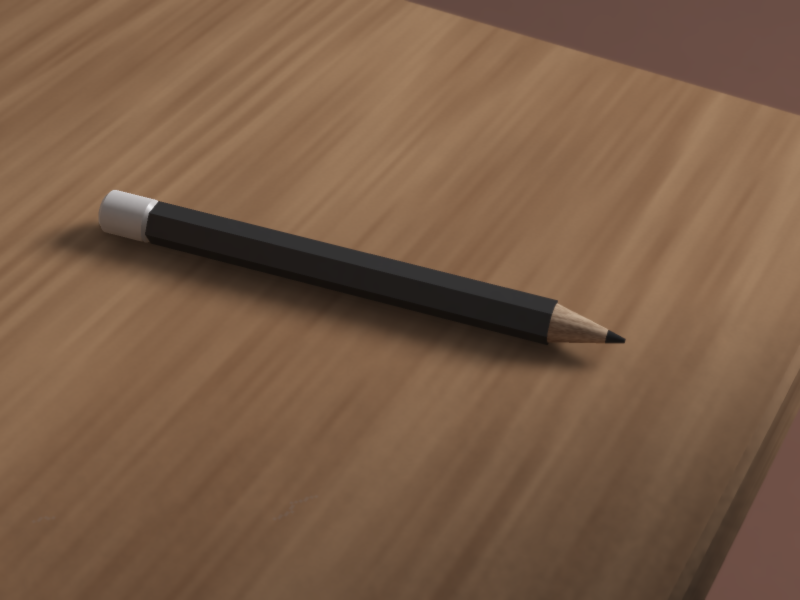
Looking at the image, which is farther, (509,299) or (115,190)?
(115,190)

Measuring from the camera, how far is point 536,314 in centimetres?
33.7

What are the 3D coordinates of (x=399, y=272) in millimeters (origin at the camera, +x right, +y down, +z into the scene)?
(0, -6, 346)

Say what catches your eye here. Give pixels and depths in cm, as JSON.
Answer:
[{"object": "pencil", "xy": [348, 271], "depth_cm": 34.8}]

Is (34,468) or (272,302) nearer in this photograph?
(34,468)

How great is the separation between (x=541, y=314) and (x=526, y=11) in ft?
5.021

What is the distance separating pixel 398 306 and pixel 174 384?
54mm

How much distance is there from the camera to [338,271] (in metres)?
0.348

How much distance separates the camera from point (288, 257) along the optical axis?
13.82 inches

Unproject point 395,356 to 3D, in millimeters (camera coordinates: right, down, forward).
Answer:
(-1, 12, 338)

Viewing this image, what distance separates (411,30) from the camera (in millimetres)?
447

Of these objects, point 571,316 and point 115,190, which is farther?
point 115,190

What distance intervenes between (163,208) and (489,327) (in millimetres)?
80

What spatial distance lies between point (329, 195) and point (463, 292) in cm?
5.7

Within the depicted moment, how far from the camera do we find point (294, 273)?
0.352 metres

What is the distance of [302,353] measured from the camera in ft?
1.108

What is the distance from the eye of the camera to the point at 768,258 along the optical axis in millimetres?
371

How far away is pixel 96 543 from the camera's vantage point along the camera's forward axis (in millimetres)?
294
